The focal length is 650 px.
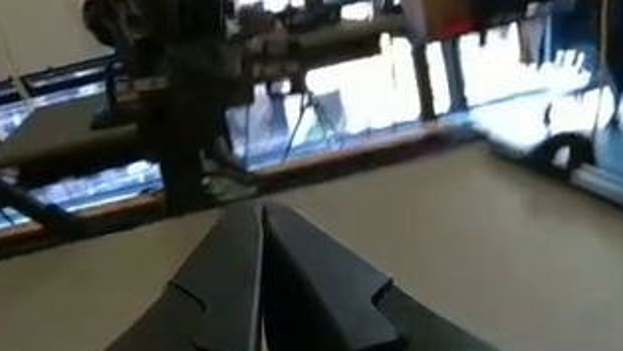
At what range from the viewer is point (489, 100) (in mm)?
4124

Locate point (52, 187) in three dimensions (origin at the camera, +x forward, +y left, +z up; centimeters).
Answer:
(109.2, 45.8, -2.3)

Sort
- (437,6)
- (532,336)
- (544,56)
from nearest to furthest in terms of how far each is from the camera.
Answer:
(532,336)
(437,6)
(544,56)

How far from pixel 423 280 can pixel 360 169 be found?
0.979 ft

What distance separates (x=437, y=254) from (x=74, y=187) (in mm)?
738

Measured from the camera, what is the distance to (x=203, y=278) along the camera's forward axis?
2.99 inches

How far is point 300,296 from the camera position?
0.080 meters

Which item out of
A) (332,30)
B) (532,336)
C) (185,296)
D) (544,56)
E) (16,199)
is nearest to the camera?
(185,296)

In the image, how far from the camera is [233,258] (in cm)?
8.2

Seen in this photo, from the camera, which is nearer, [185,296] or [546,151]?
[185,296]

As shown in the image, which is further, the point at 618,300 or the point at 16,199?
the point at 16,199

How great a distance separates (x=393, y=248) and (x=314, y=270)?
21.25 inches

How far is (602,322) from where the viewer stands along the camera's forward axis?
460mm

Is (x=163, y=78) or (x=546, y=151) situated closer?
(x=163, y=78)

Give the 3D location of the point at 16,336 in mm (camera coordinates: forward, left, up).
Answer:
(566, 268, -148)

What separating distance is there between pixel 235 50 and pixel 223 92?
0.042 m

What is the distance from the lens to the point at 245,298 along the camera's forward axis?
0.236 ft

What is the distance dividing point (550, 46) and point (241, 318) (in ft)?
13.721

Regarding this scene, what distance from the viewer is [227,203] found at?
2.558ft

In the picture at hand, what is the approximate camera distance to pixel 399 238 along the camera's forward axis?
2.062 ft

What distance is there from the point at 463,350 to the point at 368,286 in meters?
0.015

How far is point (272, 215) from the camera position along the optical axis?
0.329ft

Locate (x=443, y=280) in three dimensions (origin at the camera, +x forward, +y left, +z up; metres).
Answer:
(0.545, -0.102, -0.082)
